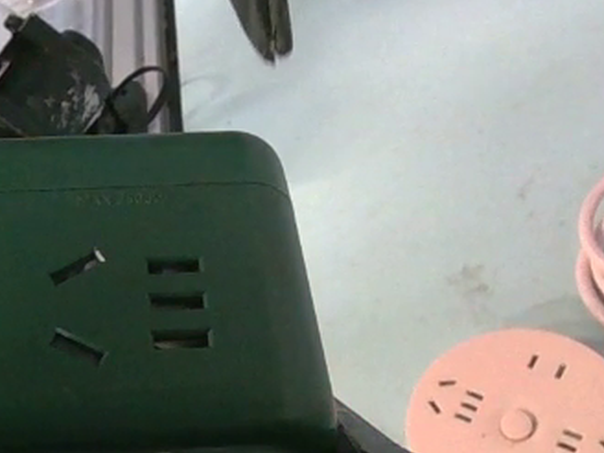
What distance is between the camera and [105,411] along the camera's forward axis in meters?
0.10

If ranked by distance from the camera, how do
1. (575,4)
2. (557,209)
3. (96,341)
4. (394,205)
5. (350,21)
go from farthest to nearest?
(350,21) > (575,4) > (394,205) > (557,209) > (96,341)

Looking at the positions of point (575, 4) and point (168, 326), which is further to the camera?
point (575, 4)

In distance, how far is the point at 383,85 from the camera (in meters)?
0.57

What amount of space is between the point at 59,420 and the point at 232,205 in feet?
0.14

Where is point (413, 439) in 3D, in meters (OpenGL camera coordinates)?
(0.053, -0.104, -0.397)

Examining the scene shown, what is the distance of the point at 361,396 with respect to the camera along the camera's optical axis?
0.45 m

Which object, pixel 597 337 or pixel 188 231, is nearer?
pixel 188 231

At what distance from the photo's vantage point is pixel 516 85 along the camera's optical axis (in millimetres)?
532

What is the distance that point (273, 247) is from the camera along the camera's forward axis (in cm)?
11.8

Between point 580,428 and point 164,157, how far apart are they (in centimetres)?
31.0

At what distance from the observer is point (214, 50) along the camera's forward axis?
64.0cm

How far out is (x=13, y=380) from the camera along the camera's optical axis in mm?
97

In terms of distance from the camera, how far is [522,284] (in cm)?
45.8

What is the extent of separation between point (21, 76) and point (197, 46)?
209 millimetres

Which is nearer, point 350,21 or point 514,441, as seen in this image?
point 514,441

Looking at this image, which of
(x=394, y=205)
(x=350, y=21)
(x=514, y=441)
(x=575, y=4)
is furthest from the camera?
(x=350, y=21)

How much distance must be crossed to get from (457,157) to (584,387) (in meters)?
0.17

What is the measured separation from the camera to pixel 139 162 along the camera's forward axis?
0.12 meters

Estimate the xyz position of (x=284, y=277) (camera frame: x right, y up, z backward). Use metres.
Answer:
(-0.003, -0.007, -0.115)

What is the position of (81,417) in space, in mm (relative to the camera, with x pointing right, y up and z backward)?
(-28, -24, -96)

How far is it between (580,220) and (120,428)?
388mm
